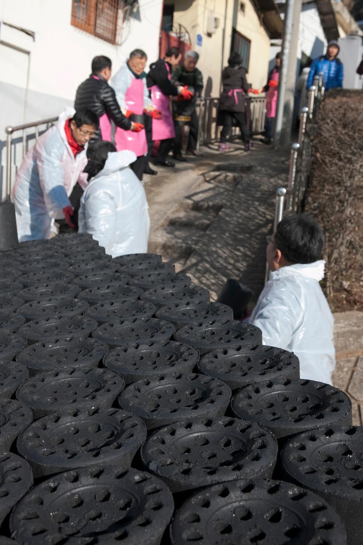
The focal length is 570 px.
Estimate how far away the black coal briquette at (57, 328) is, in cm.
195.6
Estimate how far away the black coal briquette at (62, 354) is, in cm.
176.4
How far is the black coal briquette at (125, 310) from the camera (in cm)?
213.9
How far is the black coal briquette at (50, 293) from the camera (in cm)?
230.9
